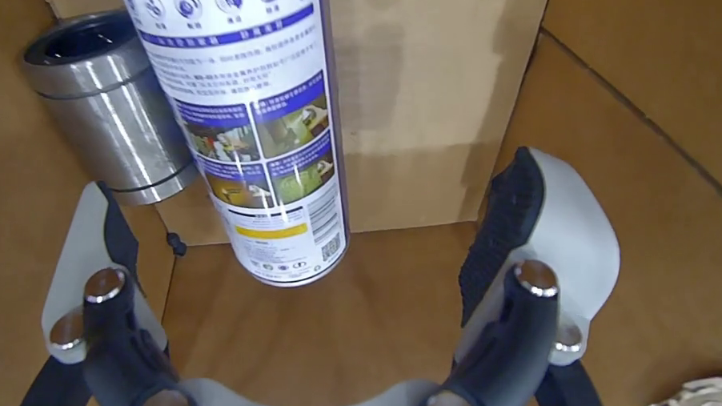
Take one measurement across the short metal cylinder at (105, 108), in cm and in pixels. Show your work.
True size ≈ 8.1 cm
Edges: (65, 21), (149, 204)
Size in pixels = sqrt((149 - 65)^2 + (204 - 21)^2) = 201 px
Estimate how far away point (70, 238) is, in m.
0.099
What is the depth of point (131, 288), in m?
0.083
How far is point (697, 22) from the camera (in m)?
0.100
